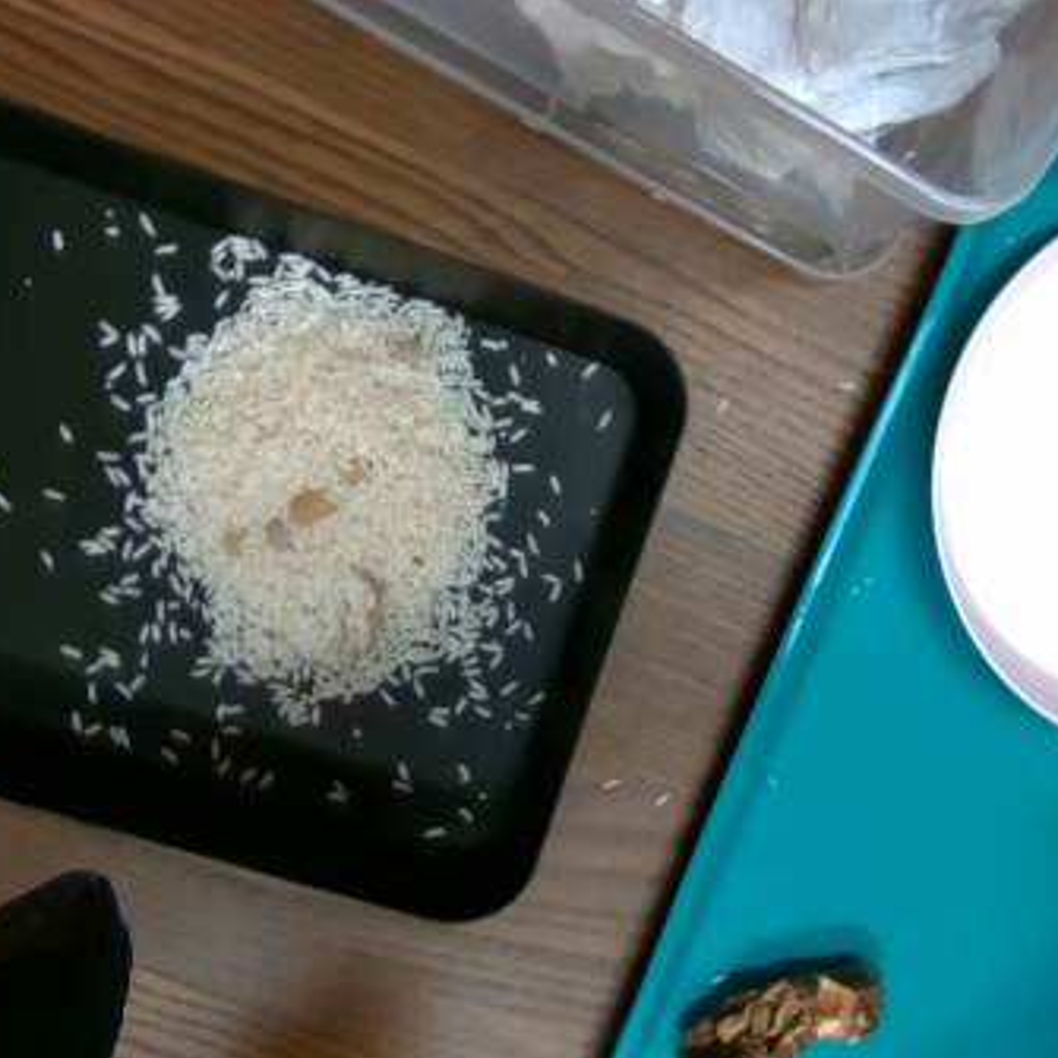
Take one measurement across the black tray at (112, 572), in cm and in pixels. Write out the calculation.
Physical size ~ 20.1 cm
Edge pixels: (47, 806), (223, 180)
Size in the image = sqrt((223 - 47)**2 + (806 - 180)**2) = 650 px
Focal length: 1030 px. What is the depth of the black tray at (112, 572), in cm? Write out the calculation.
Distance from the camera = focal length * physical size / size in the image = 1030 * 20.1 / 650 = 31.9 cm
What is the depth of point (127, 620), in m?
0.323
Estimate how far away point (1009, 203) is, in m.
0.231
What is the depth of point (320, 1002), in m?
0.346
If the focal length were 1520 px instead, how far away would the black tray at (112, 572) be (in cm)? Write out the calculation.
Distance from the camera = focal length * physical size / size in the image = 1520 * 20.1 / 650 = 47.0 cm
